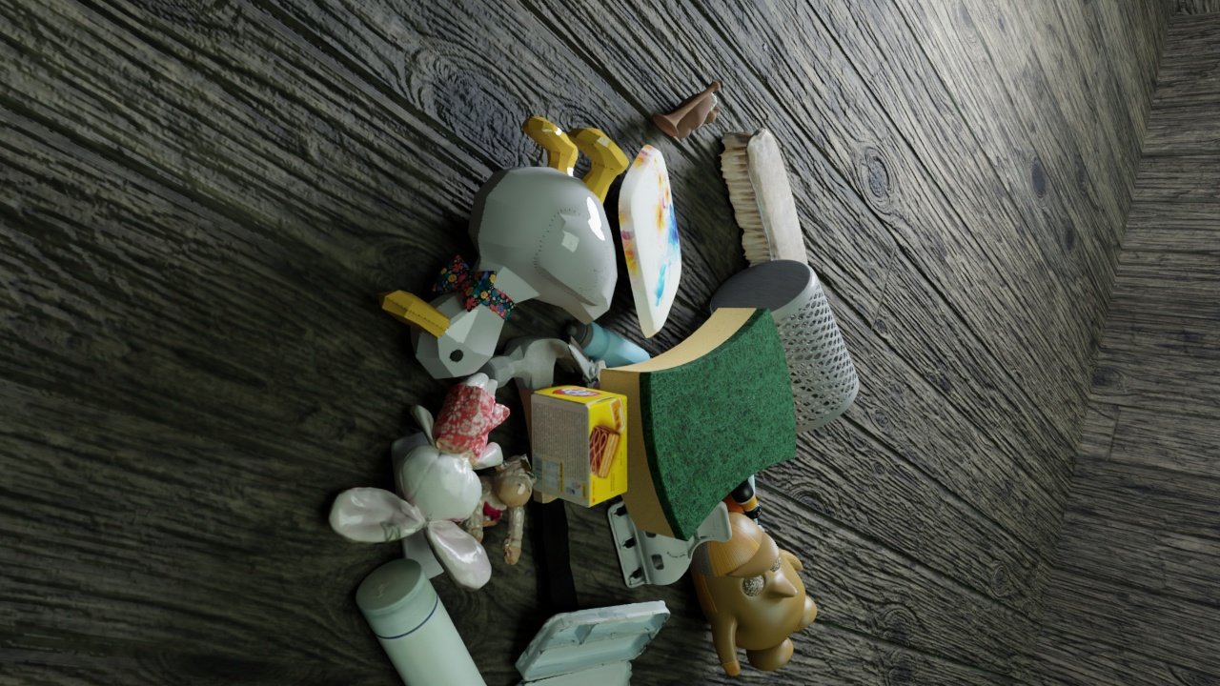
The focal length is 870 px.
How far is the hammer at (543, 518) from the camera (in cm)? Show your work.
Opposite edges: (559, 338), (546, 614)
Real span across the line of sight ≈ 30.0 cm
Span in the image = √((559 - 546)² + (614 - 338)²) = 276 px
Depth = focal length · real span / span in the image = 870 · 30.0 / 276 = 94.6 cm
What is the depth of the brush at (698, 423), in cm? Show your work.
Opposite edges: (693, 332), (692, 535)
Real span across the line of sight ≈ 23.4 cm
Span in the image = √((693 - 692)² + (535 - 332)²) = 203 px
Depth = focal length · real span / span in the image = 870 · 23.4 / 203 = 100.3 cm
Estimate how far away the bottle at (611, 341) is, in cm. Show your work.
Opposite edges: (567, 323), (645, 360)
Real span across the line of sight ≈ 9.9 cm
Span in the image = √((645 - 567)² + (360 - 323)²) = 86 px
Depth = focal length · real span / span in the image = 870 · 9.9 / 86 = 100.2 cm
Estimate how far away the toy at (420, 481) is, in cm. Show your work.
Opposite edges: (478, 373), (476, 590)
Real span across the line of sight ≈ 19.9 cm
Span in the image = √((478 - 476)² + (590 - 373)²) = 217 px
Depth = focal length · real span / span in the image = 870 · 19.9 / 217 = 79.8 cm
